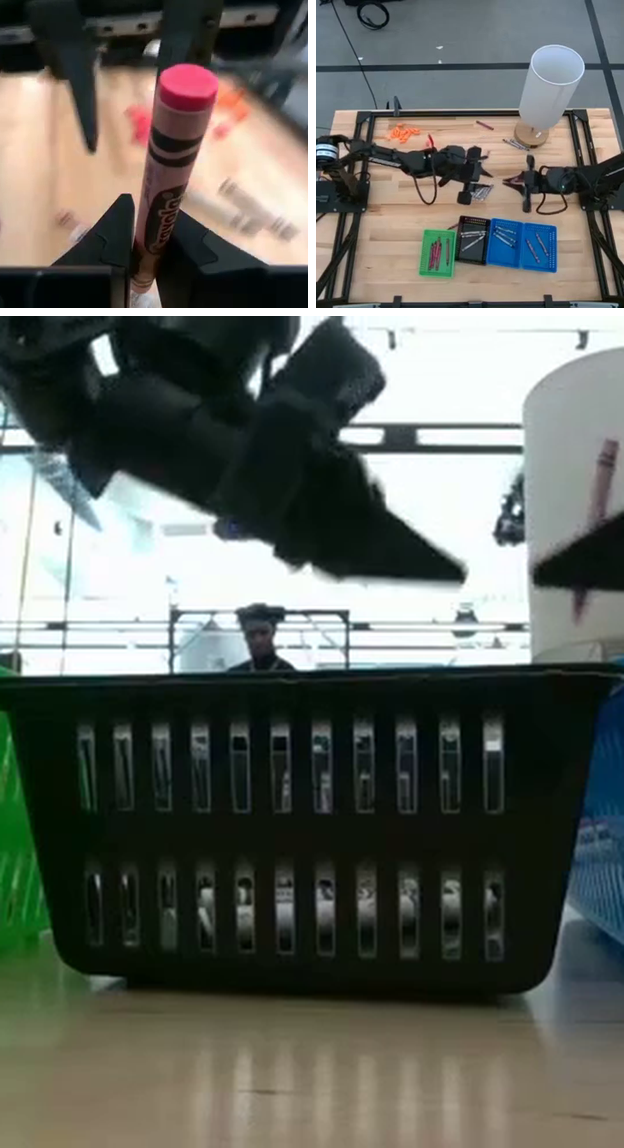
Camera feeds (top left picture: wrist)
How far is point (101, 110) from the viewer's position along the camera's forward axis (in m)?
0.46

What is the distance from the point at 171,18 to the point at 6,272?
14.1 cm

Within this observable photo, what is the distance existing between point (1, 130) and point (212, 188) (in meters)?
0.28

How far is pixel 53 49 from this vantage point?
14.7 cm

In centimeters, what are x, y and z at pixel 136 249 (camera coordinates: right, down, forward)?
(-0.5, 2.7, 8.1)

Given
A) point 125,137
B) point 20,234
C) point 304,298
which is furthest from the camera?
point 125,137

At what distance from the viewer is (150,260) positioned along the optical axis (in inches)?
3.21

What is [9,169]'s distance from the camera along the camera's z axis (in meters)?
0.32

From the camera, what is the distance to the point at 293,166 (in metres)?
0.44

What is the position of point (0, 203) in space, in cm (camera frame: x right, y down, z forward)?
(-15.5, 5.0, 27.8)

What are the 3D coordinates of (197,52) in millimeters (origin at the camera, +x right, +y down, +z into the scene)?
(22, -54, 161)

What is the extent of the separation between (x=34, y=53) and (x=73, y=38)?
57 mm

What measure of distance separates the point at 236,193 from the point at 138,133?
0.502 feet

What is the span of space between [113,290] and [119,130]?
0.40 meters

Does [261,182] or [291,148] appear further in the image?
[291,148]

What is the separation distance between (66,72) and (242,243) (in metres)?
0.25

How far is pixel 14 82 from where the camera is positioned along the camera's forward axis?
0.49 m

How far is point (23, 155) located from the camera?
0.34m

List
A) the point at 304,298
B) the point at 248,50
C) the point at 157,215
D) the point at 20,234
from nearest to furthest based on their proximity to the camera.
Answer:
the point at 304,298 → the point at 157,215 → the point at 248,50 → the point at 20,234

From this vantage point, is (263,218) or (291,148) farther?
(291,148)

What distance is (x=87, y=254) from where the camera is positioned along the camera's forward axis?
6.1 centimetres

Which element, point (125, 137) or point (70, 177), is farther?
point (125, 137)

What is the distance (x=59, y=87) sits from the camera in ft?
1.66
